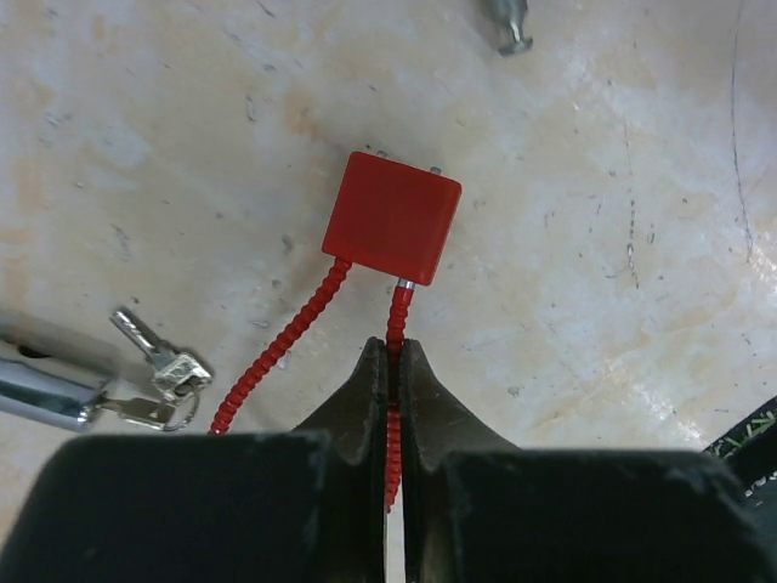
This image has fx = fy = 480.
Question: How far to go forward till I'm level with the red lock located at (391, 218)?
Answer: 1.7cm

